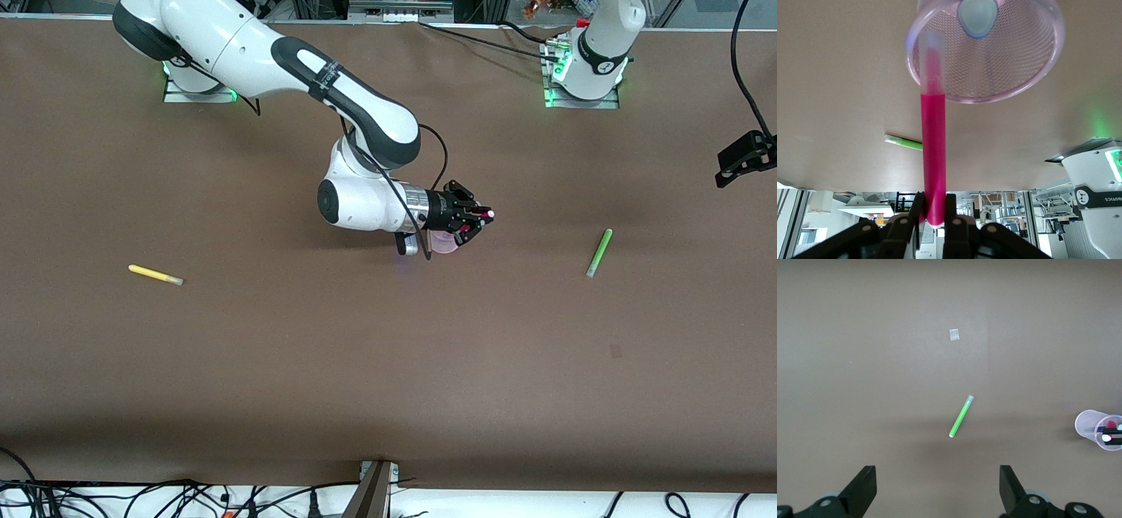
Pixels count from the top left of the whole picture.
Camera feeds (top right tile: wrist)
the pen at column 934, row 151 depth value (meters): 0.129
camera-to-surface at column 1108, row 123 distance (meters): 0.408
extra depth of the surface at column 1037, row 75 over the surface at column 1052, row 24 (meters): 0.030
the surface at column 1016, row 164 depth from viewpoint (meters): 0.647
